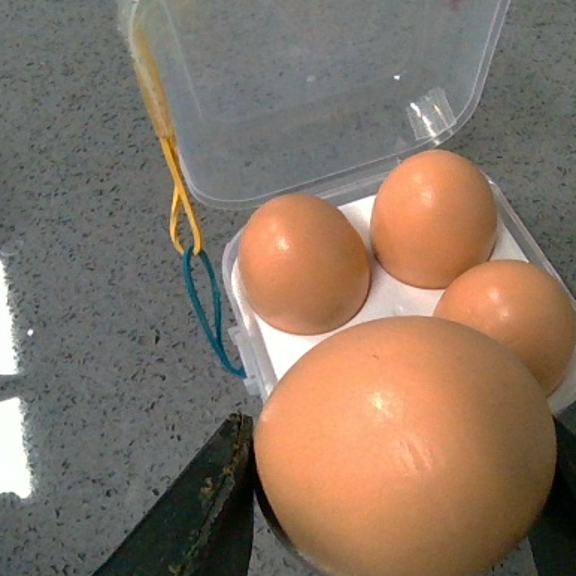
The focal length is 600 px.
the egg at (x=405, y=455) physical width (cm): 4.1
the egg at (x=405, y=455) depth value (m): 0.073
